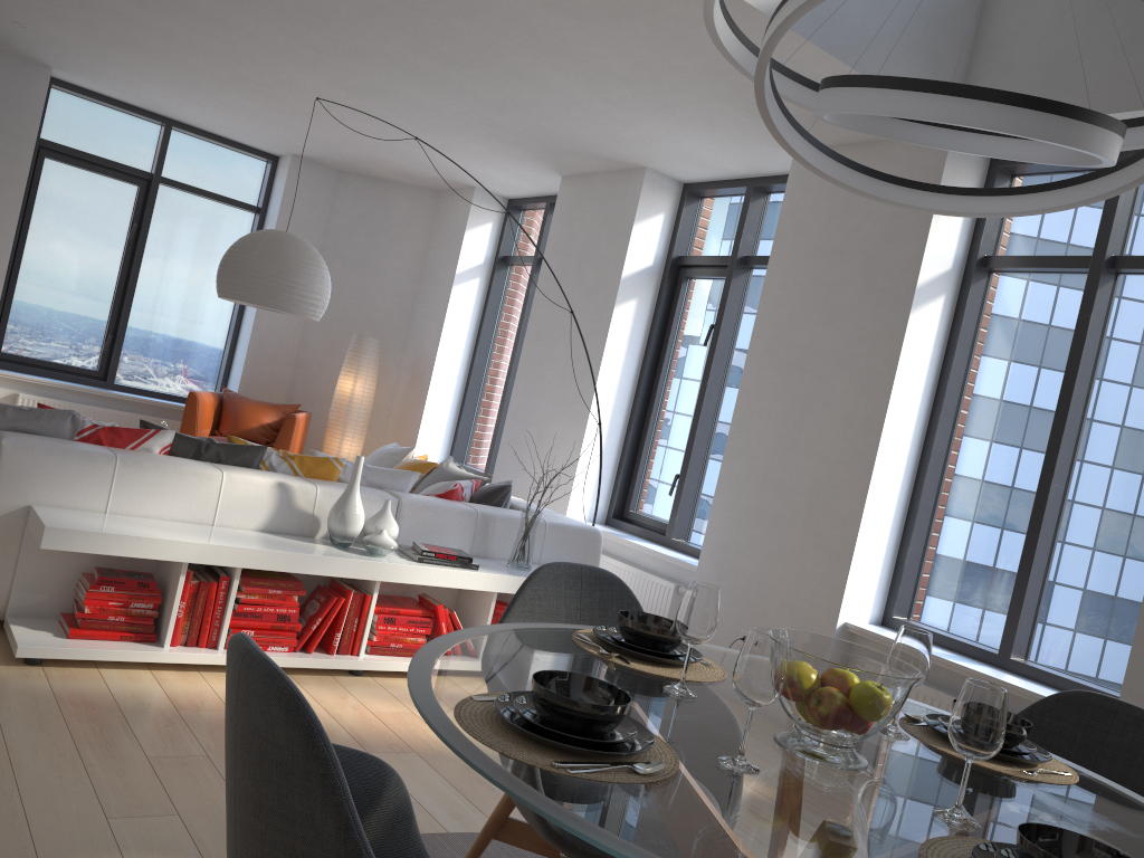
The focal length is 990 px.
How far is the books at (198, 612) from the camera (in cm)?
386.0
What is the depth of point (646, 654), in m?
2.236
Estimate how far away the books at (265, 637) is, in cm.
399.6
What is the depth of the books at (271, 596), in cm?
400.8
